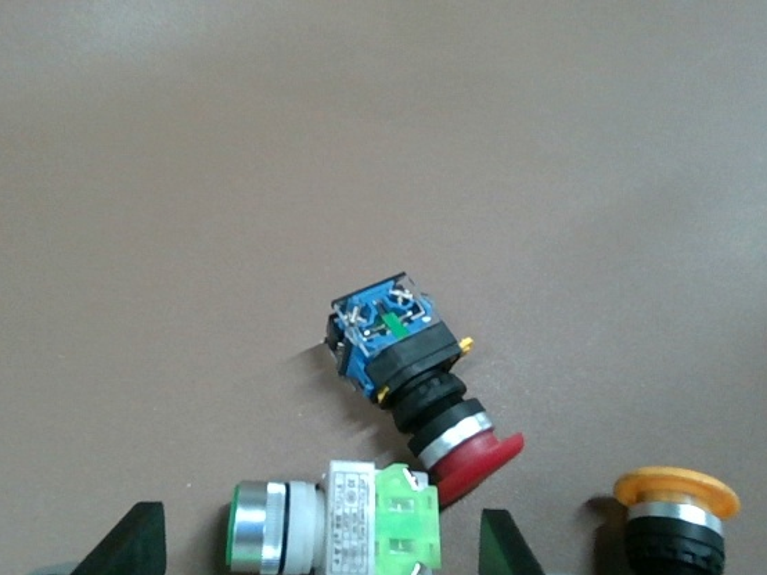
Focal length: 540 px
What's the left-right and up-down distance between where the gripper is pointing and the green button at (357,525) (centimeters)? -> right: 1.0, then up: 0.9
